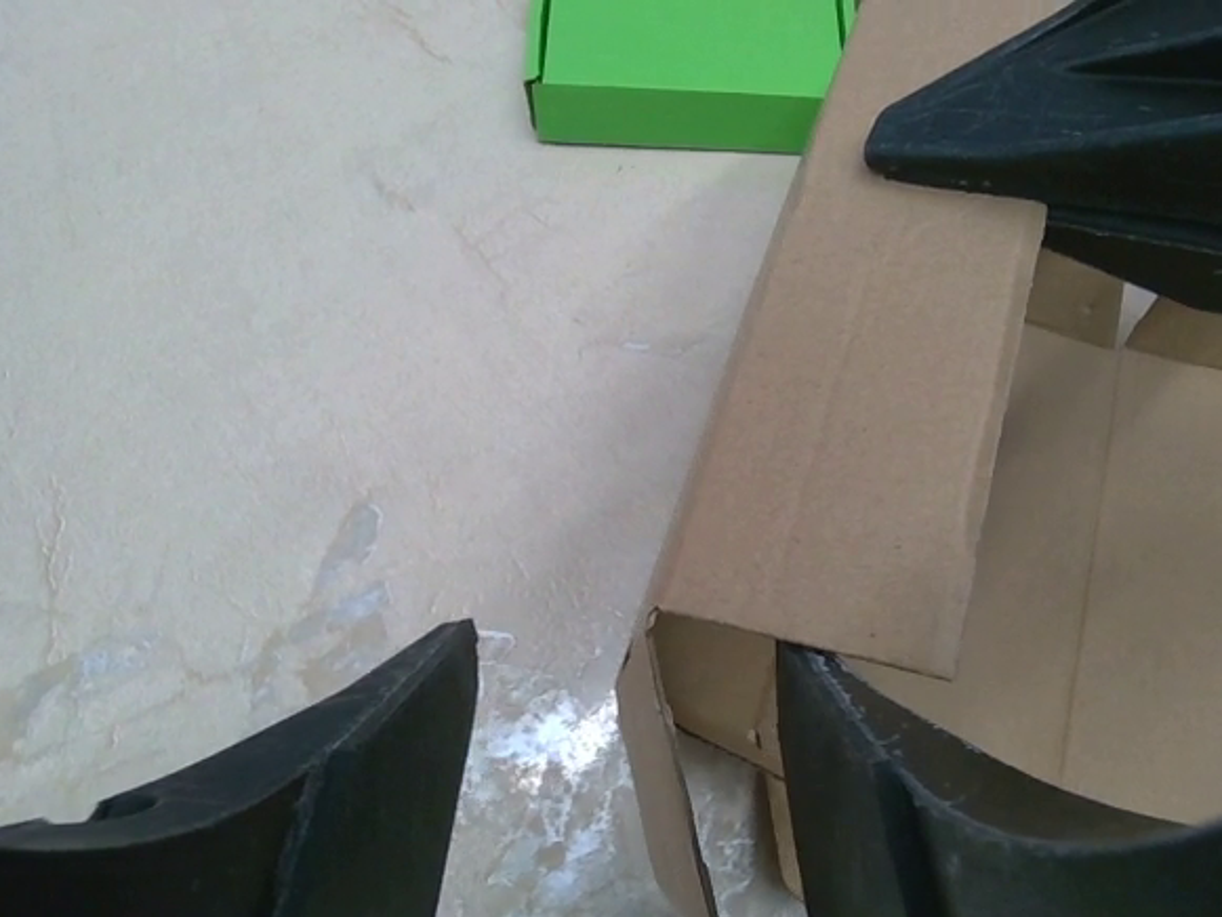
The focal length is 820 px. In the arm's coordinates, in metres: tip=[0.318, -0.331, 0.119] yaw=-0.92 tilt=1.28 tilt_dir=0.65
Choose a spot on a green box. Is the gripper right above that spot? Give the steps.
Green box: pixel (709, 74)
Going straight down, the gripper lands at: (632, 743)
Offset right in the picture ~ 0.026 m
Offset up in the picture ~ 0.244 m
Picture right, in the arm's axes = (cos(yaw), sin(yaw)) = (cos(-0.92), sin(-0.92)) = (0.606, -0.796)
Picture up, in the arm's axes = (-sin(yaw), cos(yaw)) = (0.796, 0.606)
Move = offset right * picture right + offset up * picture up = 0.026 * (0.606, -0.796) + 0.244 * (0.796, 0.606) = (0.210, 0.127) m
New position = tip + move = (0.318, -0.331) + (0.210, 0.127) = (0.528, -0.204) m
Distance to move = sqrt(0.210**2 + 0.127**2) = 0.245 m
Lined up (within 0.02 m)? 0.245 >= 0.02, so no
